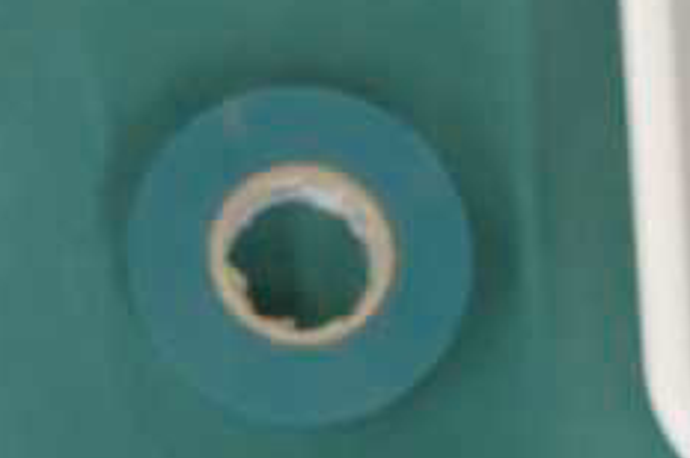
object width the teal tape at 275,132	6.9 centimeters
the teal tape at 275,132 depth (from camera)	39.4 centimeters
